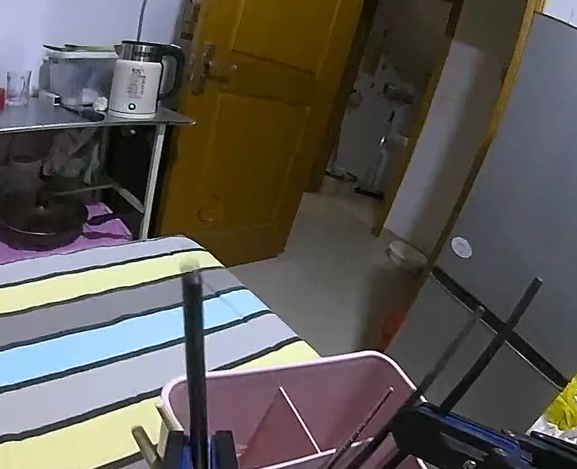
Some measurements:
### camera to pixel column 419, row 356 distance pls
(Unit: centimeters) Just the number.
112.4

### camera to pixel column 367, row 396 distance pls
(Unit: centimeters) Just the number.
25.0

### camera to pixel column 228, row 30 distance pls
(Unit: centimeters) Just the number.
133.9

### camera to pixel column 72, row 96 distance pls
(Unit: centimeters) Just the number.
119.2

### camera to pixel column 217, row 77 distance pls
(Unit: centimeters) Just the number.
139.6

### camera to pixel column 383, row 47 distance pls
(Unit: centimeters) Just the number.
348.7

